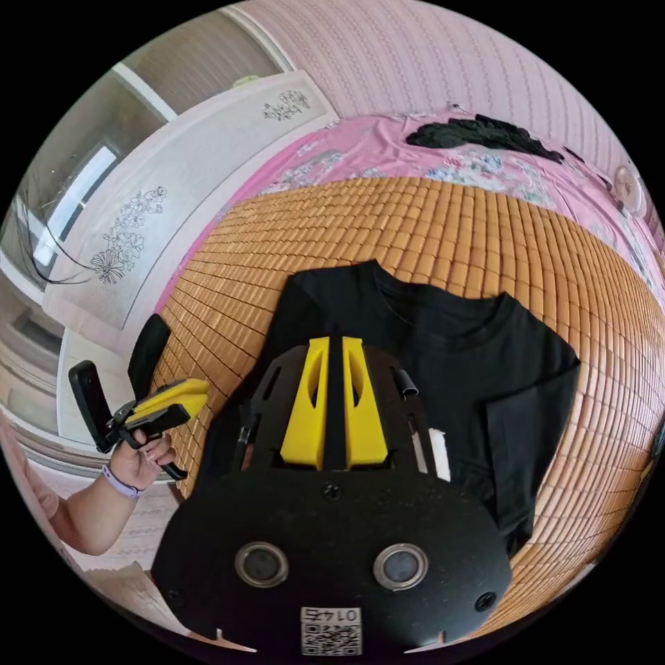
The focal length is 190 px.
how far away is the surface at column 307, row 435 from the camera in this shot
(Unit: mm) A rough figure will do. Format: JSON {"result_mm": 65}
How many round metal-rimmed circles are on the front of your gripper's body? Two
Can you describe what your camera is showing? A black T-shirt is spread out on a tan tiled mat on top of a pink flowered sheet, with my gripper over it and a person's hand holding a second gripper at the left.
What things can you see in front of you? I can see a black T-shirt, a tan tiled mat, a pink flowered sheet, a crumpled dark cloth, a pale panel with flower drawings, and a hand holding another yellow-and-black gripper.
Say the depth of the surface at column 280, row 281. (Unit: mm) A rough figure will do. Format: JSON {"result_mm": 363}
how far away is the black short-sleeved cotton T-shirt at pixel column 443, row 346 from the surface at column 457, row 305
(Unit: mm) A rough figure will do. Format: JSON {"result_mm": 59}
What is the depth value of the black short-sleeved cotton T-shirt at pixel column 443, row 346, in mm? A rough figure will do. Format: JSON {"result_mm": 210}
